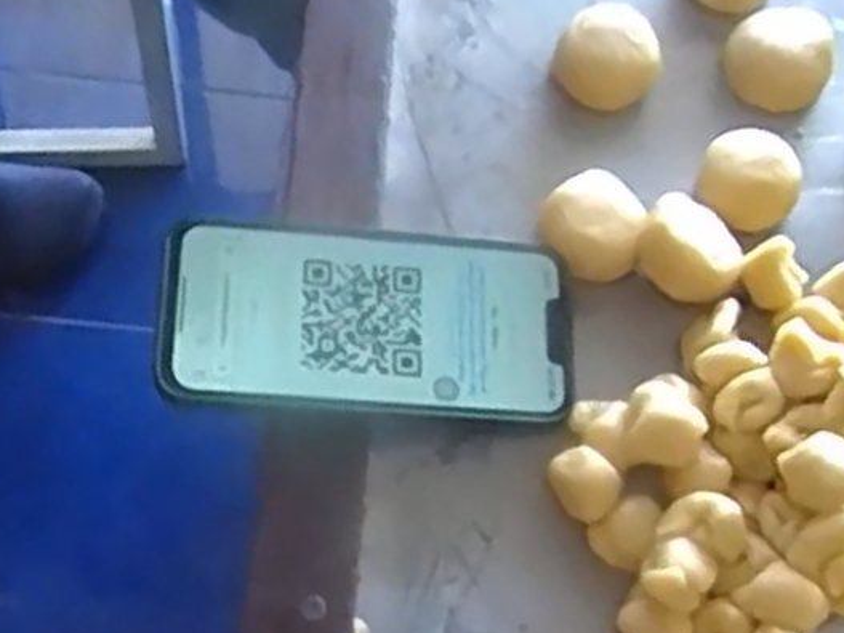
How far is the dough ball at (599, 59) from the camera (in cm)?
47.2
